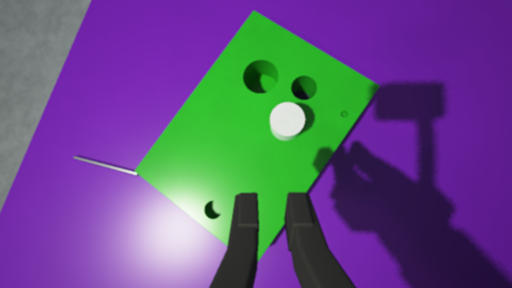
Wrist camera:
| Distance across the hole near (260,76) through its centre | 3.5 centimetres |
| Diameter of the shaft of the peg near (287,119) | 2.8 centimetres |
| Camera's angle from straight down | 8° |
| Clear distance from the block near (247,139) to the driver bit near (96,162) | 1.9 centimetres |
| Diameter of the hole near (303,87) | 2.4 centimetres |
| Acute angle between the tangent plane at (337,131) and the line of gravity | 90° |
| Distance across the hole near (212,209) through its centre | 1.7 centimetres |
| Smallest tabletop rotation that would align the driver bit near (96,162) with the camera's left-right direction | 14° |
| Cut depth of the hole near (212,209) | 1.3 centimetres |
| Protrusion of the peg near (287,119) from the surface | 2.8 centimetres |
